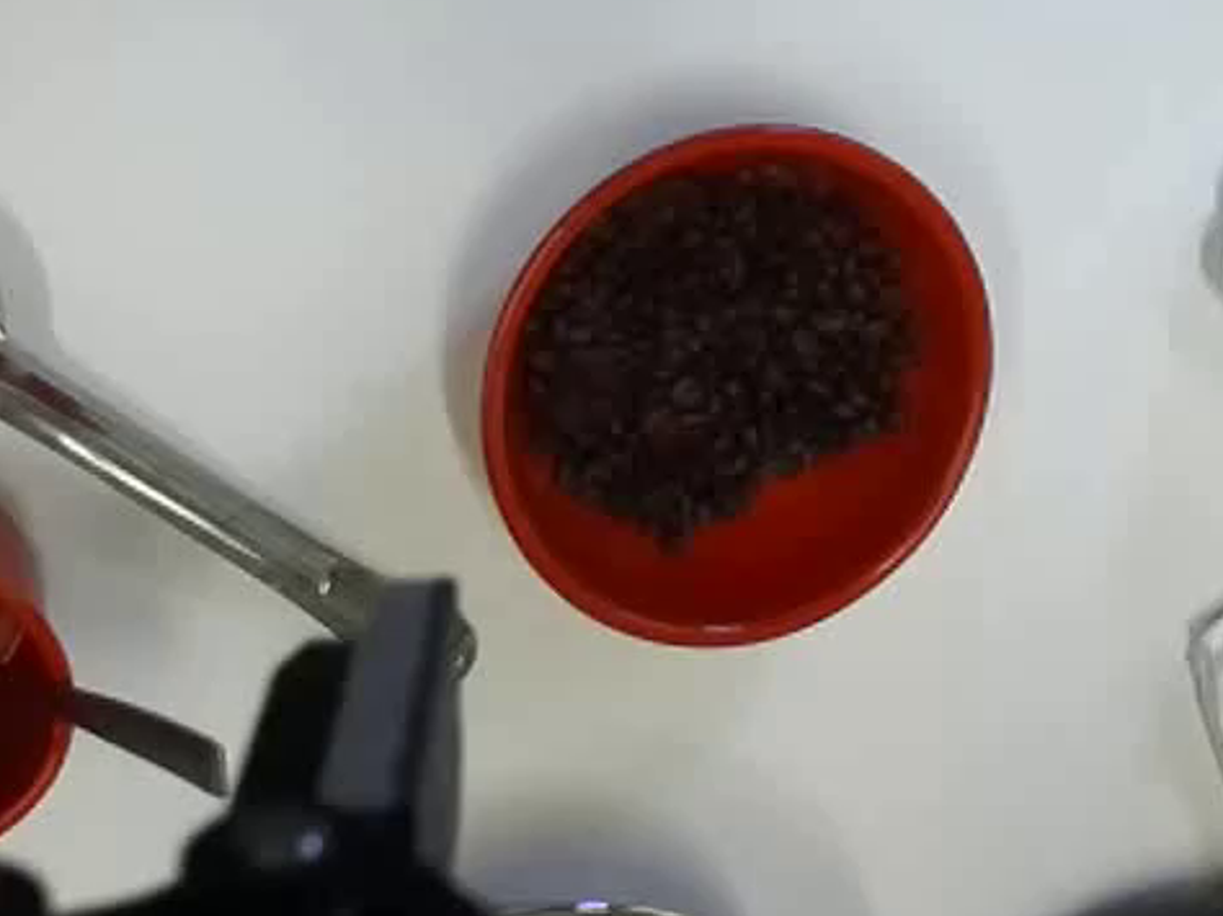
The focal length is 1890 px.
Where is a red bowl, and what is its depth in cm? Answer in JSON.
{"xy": [777, 566], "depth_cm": 61.1}
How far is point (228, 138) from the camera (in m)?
0.55
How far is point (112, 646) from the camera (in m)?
0.59
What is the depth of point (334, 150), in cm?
55.7
